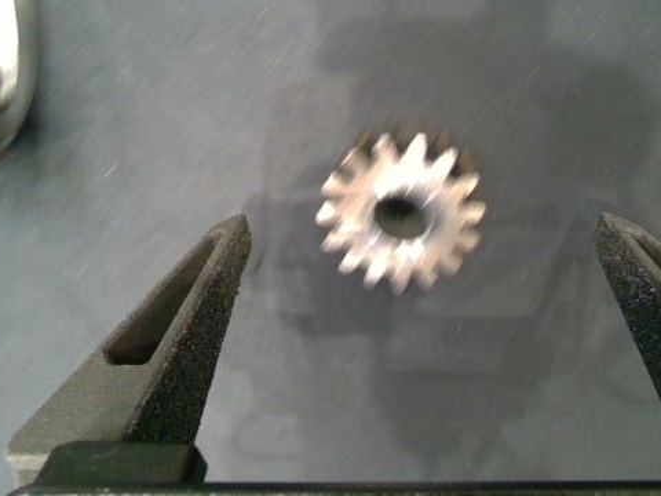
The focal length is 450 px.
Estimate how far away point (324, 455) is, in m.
0.199
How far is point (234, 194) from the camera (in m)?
0.144
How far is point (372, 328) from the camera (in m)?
0.164
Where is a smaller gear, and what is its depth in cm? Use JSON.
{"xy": [424, 234], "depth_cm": 11.8}
